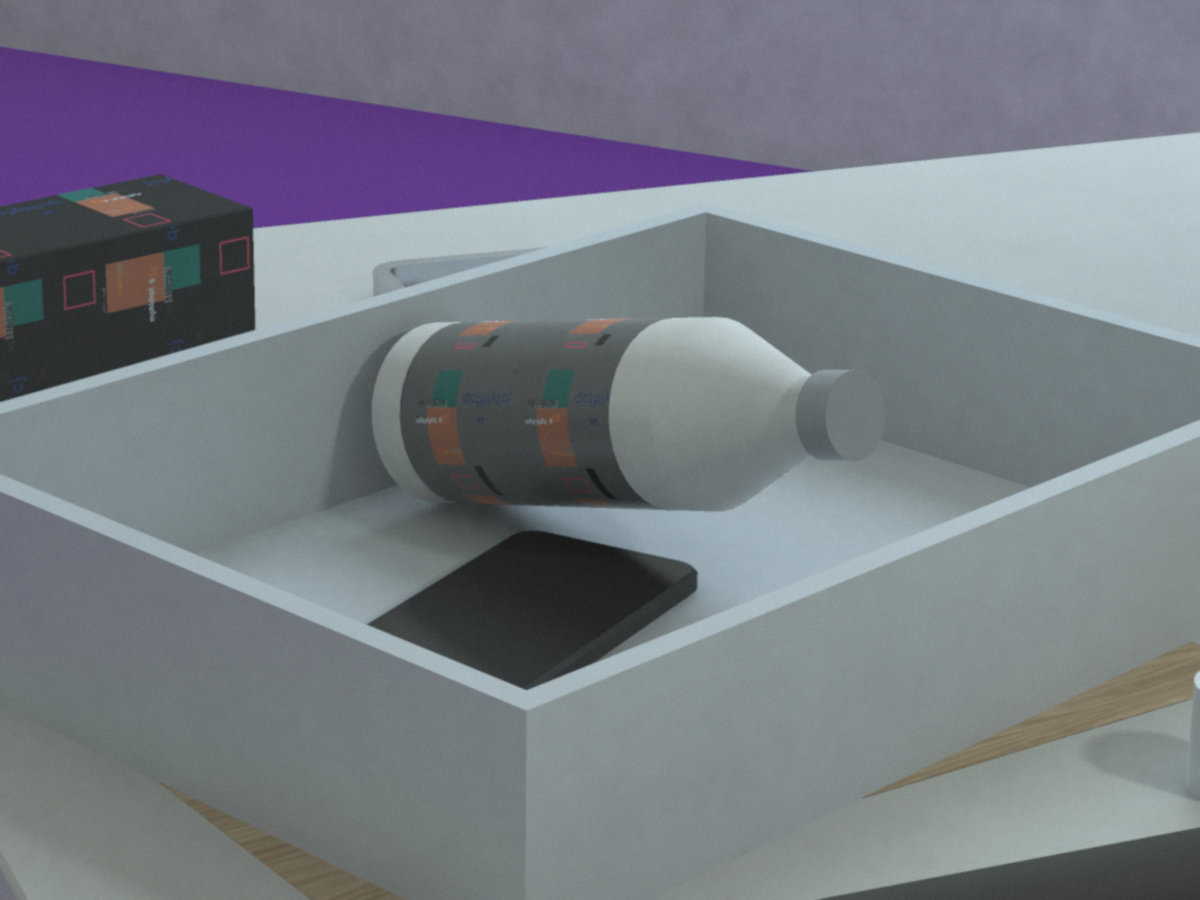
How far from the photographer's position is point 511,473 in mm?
1231

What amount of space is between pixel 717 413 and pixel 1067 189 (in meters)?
0.594

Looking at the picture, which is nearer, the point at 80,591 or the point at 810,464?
the point at 80,591

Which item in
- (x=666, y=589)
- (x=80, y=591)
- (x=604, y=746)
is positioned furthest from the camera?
(x=666, y=589)

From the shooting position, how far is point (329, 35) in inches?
188.84

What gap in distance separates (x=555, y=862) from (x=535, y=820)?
0.057 ft

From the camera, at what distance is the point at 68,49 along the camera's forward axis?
5018 millimetres

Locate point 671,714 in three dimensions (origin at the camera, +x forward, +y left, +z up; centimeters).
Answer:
(99.5, -2.0, -7.5)

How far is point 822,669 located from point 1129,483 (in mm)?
152

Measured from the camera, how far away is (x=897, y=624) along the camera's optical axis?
1.064 meters

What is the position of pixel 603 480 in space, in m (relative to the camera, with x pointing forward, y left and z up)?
(1.201, -0.001, -0.010)

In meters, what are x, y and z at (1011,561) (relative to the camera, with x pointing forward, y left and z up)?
(1.100, -0.128, -0.035)

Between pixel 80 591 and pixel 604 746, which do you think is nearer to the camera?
pixel 604 746

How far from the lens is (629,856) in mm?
997

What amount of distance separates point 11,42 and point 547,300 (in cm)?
384.3

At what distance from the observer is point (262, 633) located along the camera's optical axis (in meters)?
1.023

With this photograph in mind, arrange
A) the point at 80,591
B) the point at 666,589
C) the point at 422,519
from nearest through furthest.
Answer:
the point at 80,591 → the point at 666,589 → the point at 422,519

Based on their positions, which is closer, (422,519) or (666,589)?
(666,589)

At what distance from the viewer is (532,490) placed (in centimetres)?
123.3

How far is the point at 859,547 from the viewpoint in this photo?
49.62 inches

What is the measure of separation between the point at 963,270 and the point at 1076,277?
51mm

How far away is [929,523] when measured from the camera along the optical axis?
1.283 meters

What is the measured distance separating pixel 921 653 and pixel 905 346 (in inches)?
11.37
